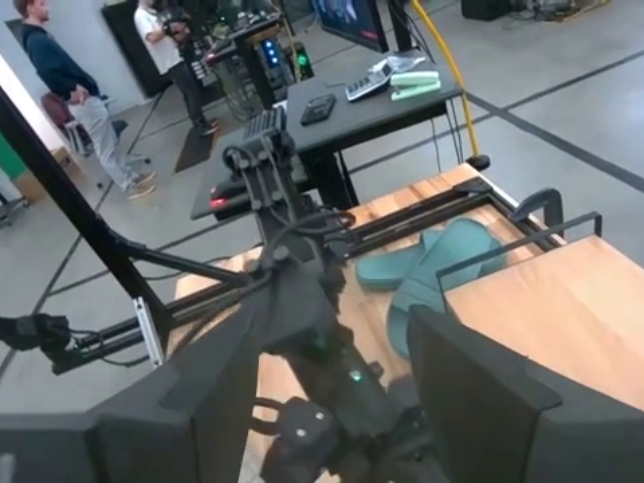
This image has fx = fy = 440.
Of point [456, 48] and point [87, 333], which sits deeper in the scene?
point [456, 48]
Tell me: point [490, 243] or point [315, 369], which is nearer the camera?
point [315, 369]
I'm trying to tell which is farther from the camera, point [600, 352] or point [168, 187].
point [168, 187]
Give the depth of point [577, 156] relative to the camera. Measure in cm.
233.8 cm
How far does point [600, 352] sit from point [577, 156] (cm)?
226.6 cm
